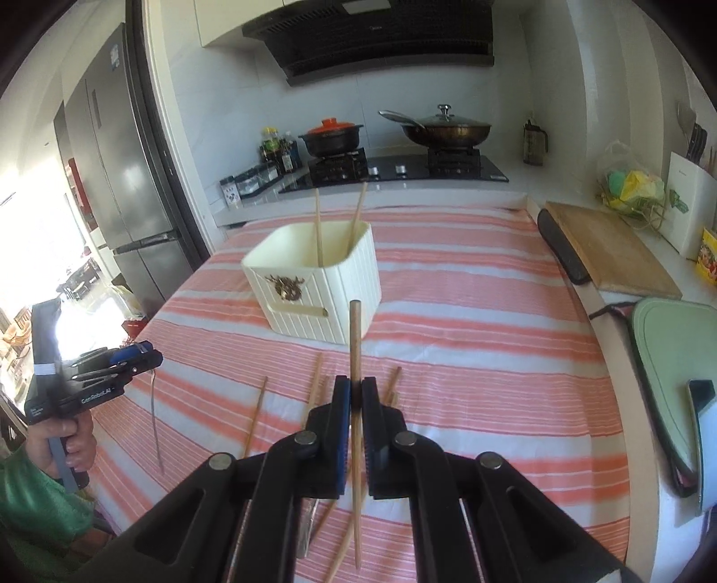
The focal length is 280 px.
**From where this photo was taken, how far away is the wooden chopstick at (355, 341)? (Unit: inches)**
About 5.4 inches from the camera.

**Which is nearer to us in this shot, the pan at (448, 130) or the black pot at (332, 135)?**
Closer: the pan

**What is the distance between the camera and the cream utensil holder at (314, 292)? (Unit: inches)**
It's about 12.5 inches away.

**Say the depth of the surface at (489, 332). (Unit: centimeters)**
Looks like 33.4 centimeters.

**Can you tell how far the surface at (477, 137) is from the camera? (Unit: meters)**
Somewhere near 0.682 meters.

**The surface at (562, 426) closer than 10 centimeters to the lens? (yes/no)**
no

